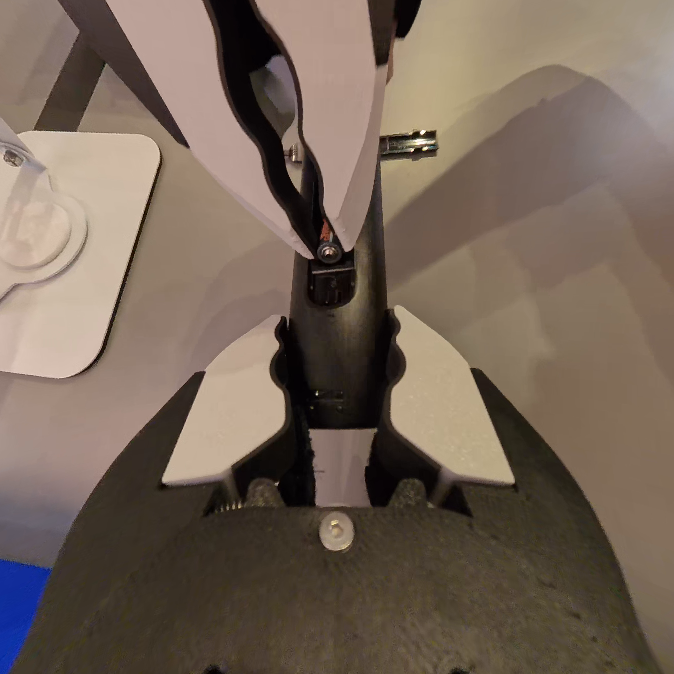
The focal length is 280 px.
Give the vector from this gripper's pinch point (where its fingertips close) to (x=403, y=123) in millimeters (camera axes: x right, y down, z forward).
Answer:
(58, -179, 108)

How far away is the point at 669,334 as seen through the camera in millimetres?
194

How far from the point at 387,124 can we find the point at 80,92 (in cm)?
31.6

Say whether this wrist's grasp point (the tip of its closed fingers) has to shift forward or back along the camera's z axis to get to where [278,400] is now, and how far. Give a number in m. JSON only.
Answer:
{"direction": "back", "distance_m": 0.063}

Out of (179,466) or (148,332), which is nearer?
(179,466)

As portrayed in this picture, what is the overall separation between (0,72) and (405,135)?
440 mm

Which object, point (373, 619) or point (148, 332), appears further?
point (148, 332)

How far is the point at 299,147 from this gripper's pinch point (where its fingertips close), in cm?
19.8

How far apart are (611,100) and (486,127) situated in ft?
0.35

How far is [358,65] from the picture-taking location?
0.07m

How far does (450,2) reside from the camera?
0.28 m

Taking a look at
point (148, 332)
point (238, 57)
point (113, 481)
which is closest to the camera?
point (113, 481)

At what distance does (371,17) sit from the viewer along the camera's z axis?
2.63 inches

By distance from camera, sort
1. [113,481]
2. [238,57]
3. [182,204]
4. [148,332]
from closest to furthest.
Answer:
[113,481] < [238,57] < [148,332] < [182,204]

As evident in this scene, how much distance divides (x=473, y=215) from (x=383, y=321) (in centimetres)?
16.8

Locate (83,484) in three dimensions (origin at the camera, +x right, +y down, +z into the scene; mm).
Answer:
(-180, 104, 201)

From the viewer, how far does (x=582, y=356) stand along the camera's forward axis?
195 mm

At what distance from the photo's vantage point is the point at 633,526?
0.17 metres

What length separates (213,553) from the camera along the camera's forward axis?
0.05 meters

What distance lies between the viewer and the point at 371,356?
0.360ft

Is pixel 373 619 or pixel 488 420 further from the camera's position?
pixel 488 420

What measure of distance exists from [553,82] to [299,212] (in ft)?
0.99

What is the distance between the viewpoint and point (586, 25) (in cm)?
25.8

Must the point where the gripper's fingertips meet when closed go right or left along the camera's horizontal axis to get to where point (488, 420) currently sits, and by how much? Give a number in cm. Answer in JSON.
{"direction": "right", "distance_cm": 3.9}

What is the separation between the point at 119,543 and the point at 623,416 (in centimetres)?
26.4

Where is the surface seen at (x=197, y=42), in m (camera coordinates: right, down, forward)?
(-0.037, -0.078, 0.075)

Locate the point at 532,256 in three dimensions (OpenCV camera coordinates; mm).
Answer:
(148, -61, 214)
